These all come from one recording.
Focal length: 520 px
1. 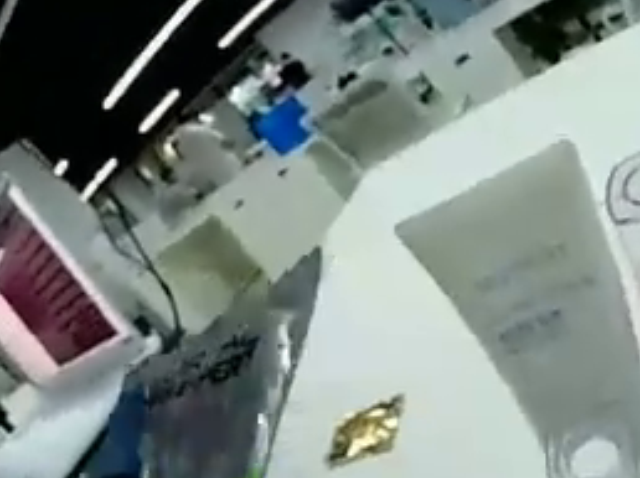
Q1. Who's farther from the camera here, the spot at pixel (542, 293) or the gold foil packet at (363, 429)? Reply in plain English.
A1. The gold foil packet at (363, 429) sits farther back.

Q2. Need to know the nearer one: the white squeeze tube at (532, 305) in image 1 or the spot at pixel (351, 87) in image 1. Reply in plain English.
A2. The white squeeze tube at (532, 305) in image 1, it seems.

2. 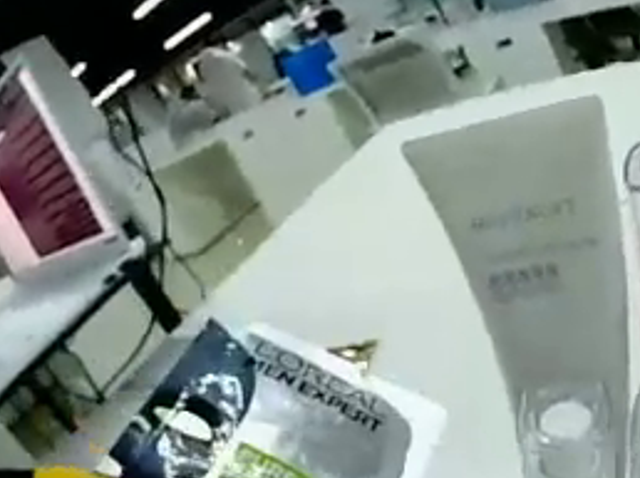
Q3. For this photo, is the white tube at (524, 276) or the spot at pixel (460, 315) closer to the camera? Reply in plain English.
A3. the white tube at (524, 276)

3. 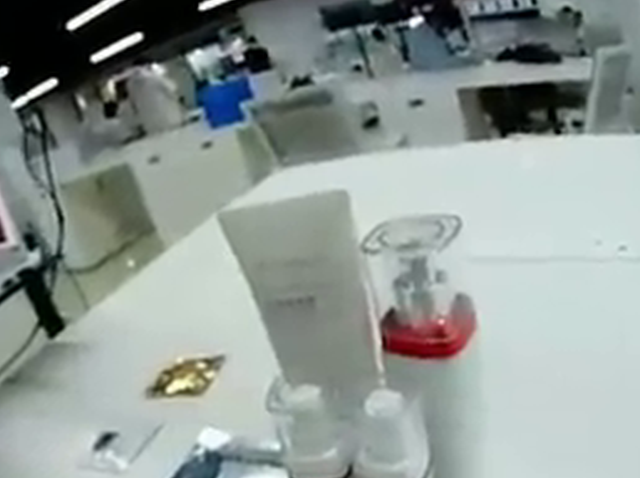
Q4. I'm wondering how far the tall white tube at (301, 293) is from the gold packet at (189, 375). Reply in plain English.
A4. Best guess: 295 millimetres.

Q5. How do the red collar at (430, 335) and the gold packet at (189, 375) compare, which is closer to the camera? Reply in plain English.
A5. I'd say the red collar.

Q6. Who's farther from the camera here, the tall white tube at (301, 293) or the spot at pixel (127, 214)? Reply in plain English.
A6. the spot at pixel (127, 214)

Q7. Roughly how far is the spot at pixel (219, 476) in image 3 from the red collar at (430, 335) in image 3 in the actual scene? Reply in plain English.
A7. Roughly 205 millimetres.

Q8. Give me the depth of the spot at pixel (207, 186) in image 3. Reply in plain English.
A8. It's roughly 2861 millimetres from the lens.

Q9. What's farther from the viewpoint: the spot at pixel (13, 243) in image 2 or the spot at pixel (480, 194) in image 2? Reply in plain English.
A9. The spot at pixel (13, 243) in image 2 is further away.

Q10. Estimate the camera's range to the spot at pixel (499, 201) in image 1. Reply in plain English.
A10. Roughly 144 millimetres.

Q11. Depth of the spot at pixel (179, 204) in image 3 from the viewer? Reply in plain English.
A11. It's about 2969 millimetres away.

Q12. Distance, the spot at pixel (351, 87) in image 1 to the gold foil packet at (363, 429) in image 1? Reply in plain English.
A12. Around 1796 millimetres.

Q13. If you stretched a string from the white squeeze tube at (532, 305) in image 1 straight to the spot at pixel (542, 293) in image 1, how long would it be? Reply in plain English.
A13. approx 5 millimetres

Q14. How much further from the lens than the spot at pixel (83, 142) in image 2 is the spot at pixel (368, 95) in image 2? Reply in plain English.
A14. About 1586 millimetres further away.

